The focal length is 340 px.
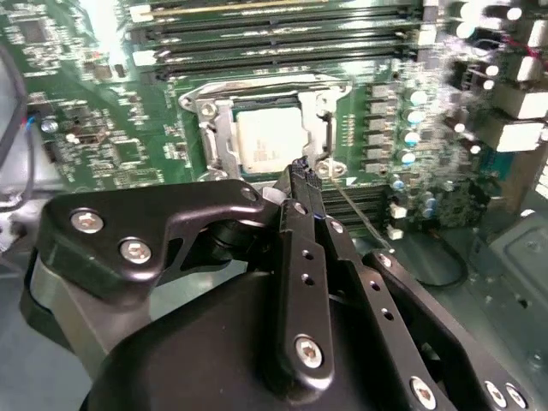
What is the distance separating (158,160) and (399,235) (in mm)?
179

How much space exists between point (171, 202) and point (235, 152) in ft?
0.429

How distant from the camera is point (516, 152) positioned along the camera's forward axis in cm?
22.0

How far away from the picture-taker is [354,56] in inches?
7.65

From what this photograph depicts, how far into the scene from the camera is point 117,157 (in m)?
0.223

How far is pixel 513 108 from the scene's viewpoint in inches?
7.69

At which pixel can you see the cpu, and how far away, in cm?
[270, 142], 21.4 cm

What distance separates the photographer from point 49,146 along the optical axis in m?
0.214

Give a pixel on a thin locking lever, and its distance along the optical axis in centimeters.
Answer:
(366,222), 25.3 centimeters

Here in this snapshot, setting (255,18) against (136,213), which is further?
(255,18)

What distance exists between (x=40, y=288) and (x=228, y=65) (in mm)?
157

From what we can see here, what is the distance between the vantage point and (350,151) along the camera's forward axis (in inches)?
9.01

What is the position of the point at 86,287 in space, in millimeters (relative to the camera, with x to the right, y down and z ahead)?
(-38, 17, 68)

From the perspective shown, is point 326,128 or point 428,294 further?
point 326,128

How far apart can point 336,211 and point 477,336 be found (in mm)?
117

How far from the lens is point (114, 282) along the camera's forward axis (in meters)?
0.066

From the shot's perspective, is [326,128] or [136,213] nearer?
[136,213]

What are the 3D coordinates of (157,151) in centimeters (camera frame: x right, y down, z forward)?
(-7.5, -3.4, 22.2)

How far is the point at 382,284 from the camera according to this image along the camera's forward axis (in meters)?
0.099
